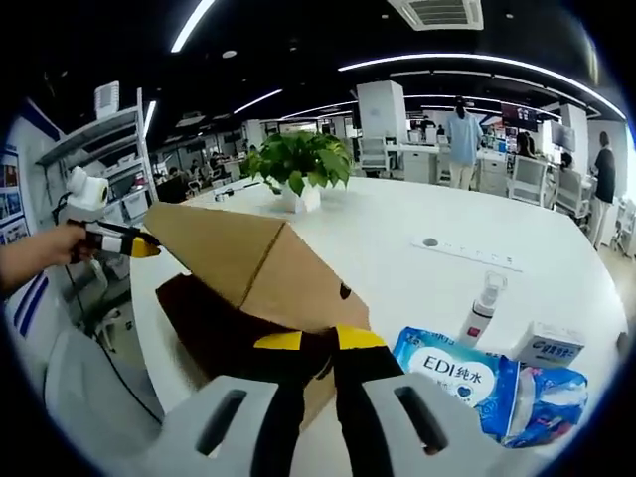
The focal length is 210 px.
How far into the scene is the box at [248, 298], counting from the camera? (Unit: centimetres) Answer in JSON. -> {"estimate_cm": 7.0}
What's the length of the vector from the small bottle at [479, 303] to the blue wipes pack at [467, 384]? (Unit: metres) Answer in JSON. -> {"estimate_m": 0.090}
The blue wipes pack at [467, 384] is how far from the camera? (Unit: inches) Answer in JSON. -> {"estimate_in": 5.2}
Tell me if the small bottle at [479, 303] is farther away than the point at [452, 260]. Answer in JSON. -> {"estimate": false}
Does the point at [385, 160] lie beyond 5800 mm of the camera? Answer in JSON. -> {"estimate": false}
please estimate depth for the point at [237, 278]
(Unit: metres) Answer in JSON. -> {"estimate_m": 0.075}
